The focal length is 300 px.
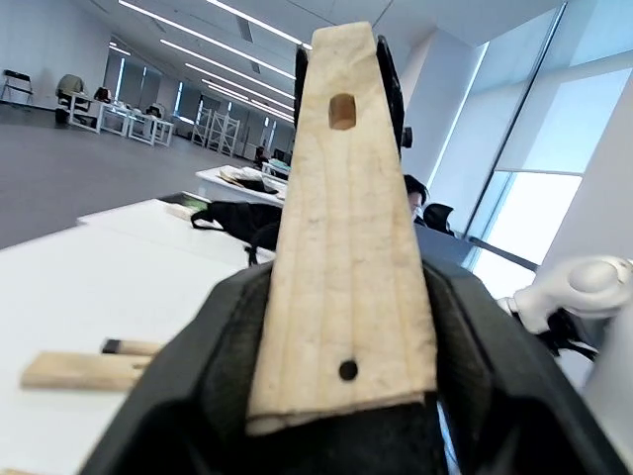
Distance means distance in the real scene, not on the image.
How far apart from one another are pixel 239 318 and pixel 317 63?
4.61 inches

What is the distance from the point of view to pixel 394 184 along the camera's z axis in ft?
0.307

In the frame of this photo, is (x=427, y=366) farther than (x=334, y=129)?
No

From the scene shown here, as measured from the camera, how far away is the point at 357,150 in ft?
0.341

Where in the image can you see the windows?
[554, 130]

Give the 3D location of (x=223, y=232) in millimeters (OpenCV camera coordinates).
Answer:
(-352, -67, 949)

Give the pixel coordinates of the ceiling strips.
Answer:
[259,22]

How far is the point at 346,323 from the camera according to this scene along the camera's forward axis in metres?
0.070

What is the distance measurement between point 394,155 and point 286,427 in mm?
84

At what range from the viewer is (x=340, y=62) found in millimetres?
128

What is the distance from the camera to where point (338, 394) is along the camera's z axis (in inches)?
2.49

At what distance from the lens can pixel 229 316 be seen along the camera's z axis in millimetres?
62

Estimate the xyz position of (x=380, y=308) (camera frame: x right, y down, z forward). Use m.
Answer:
(0.011, 0.013, 0.072)

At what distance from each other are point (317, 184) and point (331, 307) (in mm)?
44

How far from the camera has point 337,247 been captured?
0.083 meters

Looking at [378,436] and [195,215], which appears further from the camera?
[195,215]

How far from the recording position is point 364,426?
0.062 metres

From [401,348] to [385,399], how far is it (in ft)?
0.036

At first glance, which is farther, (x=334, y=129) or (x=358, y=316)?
(x=334, y=129)
